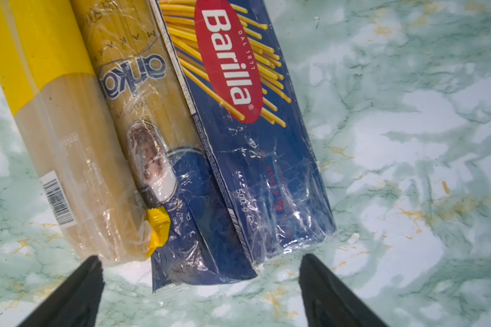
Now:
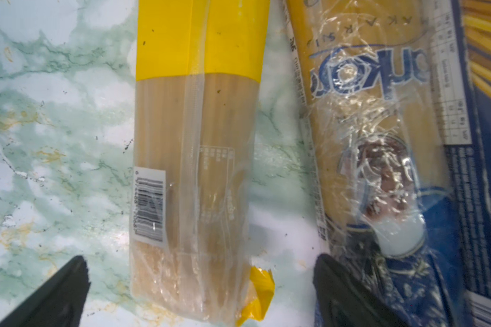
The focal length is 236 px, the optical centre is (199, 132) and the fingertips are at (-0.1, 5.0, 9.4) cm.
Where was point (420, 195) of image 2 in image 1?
[169, 156]
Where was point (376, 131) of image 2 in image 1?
[136, 120]
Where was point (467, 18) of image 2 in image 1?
[169, 28]
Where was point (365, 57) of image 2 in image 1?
[115, 70]
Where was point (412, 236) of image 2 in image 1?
[170, 184]
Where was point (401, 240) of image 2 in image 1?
[165, 189]
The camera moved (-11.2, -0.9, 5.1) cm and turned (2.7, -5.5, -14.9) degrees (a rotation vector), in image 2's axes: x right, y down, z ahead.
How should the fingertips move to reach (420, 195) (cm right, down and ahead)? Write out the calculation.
Match in image 1: (169, 156)
Lens distortion: small
Without the rotation = (169, 156) rotated by (-2.7, 5.5, 14.9) degrees = (185, 161)
Parallax in x = 185 - 420 = -235 px
Pixels from centre = 185 - 199 = -14 px
Depth = (focal length × move right - pixels from centre × move ahead) / parallax = (236 × (-11.2) - (-14) × 5.1) / (-235) = (-2643.2 - (-71.4)) / (-235) = -2571.8 / (-235) = 10.9 cm
Right of the camera = (x - centre x) × depth / focal length = (420 - 199) × 10.9 / 236 = 10.2 cm
Down from the camera = (y - centre y) × depth / focal length = (195 - 132) × 10.9 / 236 = 2.9 cm
Offset = (right, down, depth) - fingertips = (10.2, 2.9, 10.9) - (-0.1, 5.0, 9.4) = (10.3, -2.1, 1.5) cm
If I closed now, would that point be between the fingertips? no
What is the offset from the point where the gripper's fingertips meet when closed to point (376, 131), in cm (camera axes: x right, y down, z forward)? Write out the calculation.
Match in image 1: (136, 120)
Lens distortion: small
Without the rotation = (136, 120) rotated by (-2.7, 5.5, 14.9) degrees = (163, 119)
Parallax in x = 163 - 376 = -213 px
Pixels from centre = 163 - 199 = -36 px
Depth = (focal length × move right - pixels from centre × move ahead) / parallax = (236 × (-11.2) - (-36) × 5.1) / (-213) = (-2643.2 - (-183.6)) / (-213) = -2459.6 / (-213) = 11.5 cm
Right of the camera = (x - centre x) × depth / focal length = (376 - 199) × 11.5 / 236 = 8.6 cm
Down from the camera = (y - centre y) × depth / focal length = (131 - 132) × 11.5 / 236 = 0.0 cm
Offset = (right, down, depth) - fingertips = (8.6, 0.0, 11.5) - (-0.1, 5.0, 9.4) = (8.7, -5.0, 2.1) cm
If I closed now, would that point be between the fingertips? no
